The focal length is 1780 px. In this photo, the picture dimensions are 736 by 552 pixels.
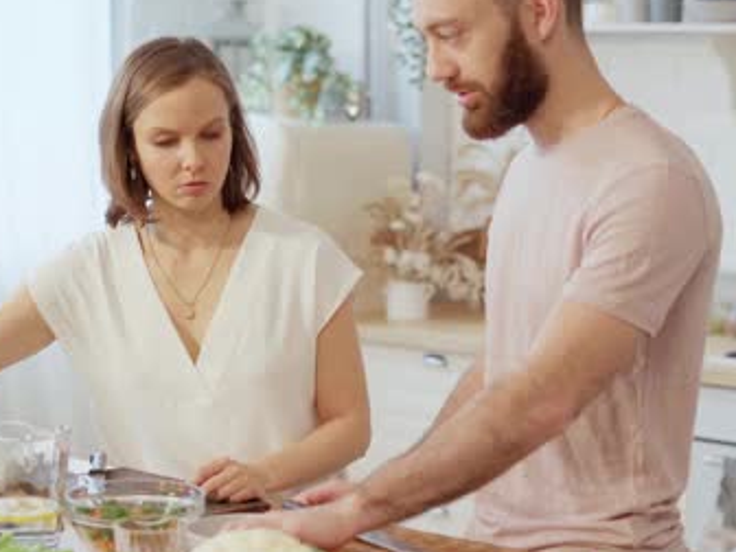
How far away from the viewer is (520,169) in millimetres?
2591

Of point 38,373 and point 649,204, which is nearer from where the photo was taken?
point 649,204

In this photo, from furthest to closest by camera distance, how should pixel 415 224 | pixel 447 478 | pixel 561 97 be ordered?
pixel 415 224 > pixel 561 97 > pixel 447 478

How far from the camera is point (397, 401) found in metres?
4.59

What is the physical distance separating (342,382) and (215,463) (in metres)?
0.56

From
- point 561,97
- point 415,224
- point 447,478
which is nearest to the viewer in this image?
point 447,478

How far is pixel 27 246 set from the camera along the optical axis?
4.89 meters

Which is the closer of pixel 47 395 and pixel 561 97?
pixel 561 97

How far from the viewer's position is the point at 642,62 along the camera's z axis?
190 inches

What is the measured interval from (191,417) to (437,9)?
0.80 m

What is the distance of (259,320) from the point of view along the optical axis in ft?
9.38

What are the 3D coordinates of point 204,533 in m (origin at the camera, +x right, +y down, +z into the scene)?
(-0.19, 0.30, 2.04)

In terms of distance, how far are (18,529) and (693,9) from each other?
294 centimetres

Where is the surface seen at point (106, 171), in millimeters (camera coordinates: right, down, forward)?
(-420, -167, 2864)

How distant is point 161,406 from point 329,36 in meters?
2.70

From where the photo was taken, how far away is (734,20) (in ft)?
14.7

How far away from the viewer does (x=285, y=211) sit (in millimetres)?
4781

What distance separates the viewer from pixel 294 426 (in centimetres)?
286

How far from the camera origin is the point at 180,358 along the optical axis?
2.84m

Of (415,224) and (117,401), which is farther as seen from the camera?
(415,224)

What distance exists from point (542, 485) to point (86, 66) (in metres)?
2.86

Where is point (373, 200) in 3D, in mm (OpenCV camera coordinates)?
(15, -212, 5001)

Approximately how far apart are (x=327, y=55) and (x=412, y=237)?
0.65 m
